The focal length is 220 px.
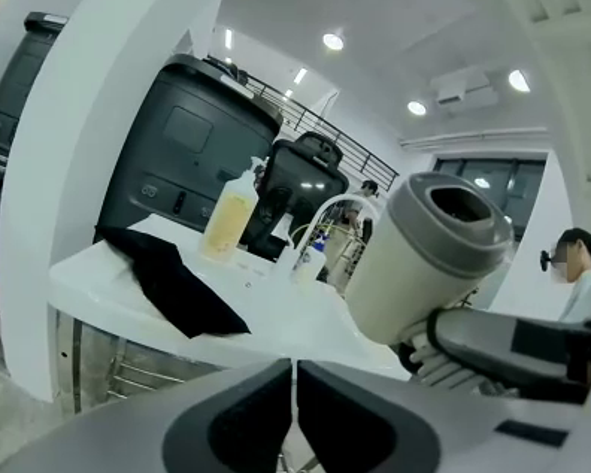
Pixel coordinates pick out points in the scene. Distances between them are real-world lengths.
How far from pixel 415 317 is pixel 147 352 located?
3.177 ft

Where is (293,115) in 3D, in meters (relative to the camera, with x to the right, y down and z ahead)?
(-0.066, -3.814, 6.643)

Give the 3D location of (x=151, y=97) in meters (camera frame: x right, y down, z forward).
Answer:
(-0.503, -0.496, 0.646)

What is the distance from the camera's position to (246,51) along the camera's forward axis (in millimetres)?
5348

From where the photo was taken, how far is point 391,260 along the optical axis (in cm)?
12.5

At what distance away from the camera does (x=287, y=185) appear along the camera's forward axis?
1.348 metres

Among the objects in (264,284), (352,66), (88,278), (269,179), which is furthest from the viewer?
(352,66)

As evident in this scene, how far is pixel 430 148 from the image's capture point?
20.690 ft

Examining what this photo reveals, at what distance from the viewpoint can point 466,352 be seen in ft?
0.308

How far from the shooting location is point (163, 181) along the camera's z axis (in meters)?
0.735

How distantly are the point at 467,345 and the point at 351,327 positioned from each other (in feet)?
1.851

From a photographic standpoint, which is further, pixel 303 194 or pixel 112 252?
pixel 303 194

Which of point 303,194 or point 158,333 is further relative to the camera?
point 303,194

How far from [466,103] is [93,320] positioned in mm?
7716

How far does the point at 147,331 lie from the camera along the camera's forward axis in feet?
0.845

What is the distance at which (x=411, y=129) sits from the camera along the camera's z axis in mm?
6892

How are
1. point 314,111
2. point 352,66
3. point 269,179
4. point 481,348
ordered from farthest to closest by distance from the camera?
1. point 314,111
2. point 352,66
3. point 269,179
4. point 481,348

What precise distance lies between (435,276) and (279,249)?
128.5 centimetres

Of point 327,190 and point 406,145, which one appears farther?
point 406,145

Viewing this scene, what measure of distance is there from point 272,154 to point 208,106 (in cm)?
54.9

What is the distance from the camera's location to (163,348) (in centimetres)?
26.6

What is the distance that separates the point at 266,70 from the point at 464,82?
533.3cm

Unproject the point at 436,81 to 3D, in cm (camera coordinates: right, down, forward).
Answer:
(389.5, -436.1, 500.1)
